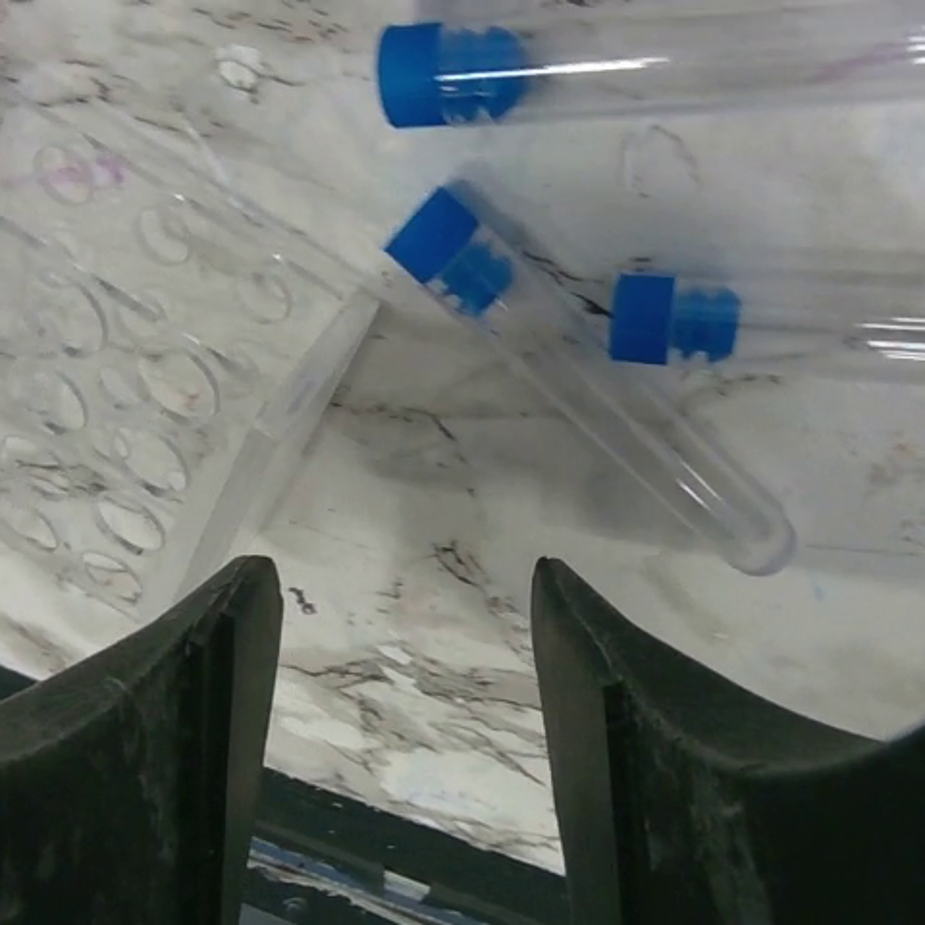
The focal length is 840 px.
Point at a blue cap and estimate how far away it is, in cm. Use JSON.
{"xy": [424, 52], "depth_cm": 10.4}
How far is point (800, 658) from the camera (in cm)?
16.3
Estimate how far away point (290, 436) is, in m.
0.168
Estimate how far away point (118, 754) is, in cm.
7.4
